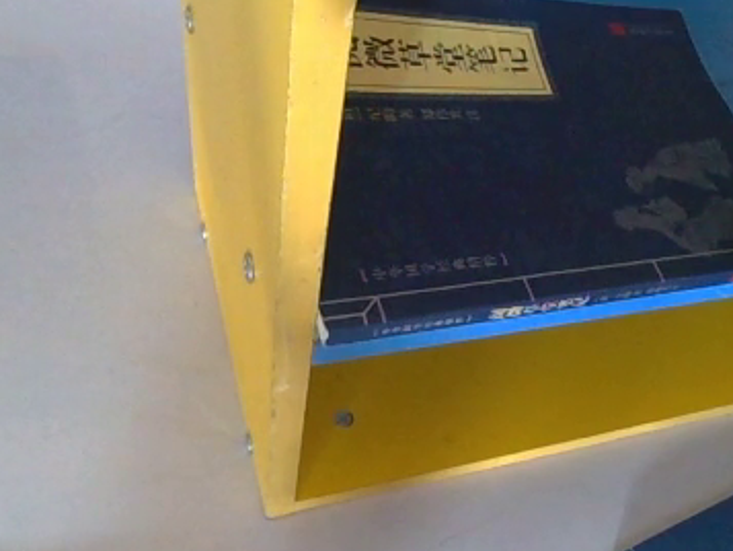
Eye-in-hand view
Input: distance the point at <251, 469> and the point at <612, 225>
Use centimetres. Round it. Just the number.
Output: 20
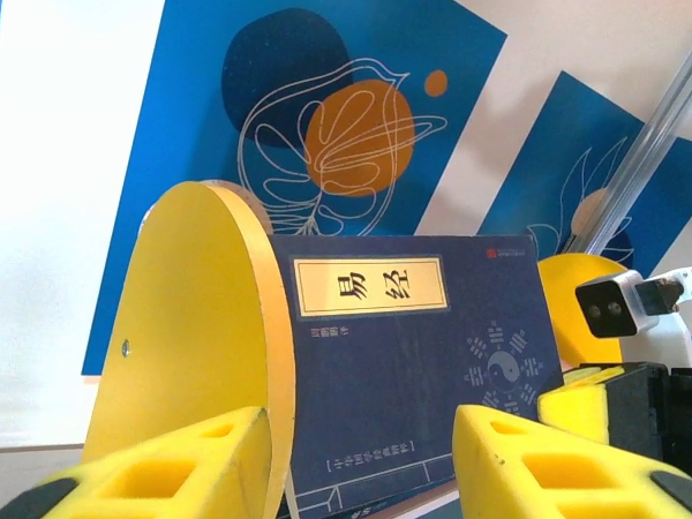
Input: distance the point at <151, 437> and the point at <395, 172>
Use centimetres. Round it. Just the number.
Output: 49
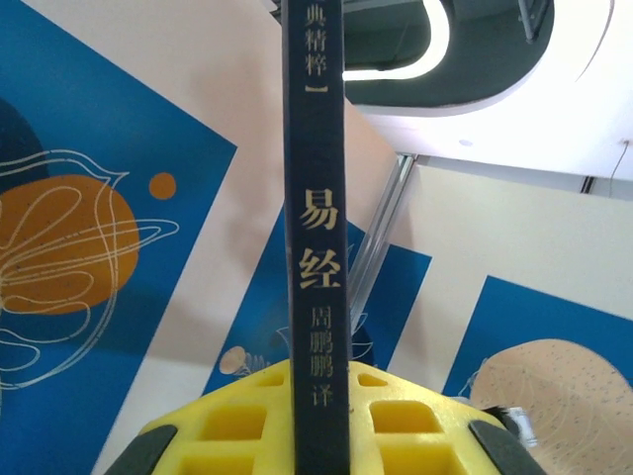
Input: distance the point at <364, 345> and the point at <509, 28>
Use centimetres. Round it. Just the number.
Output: 243
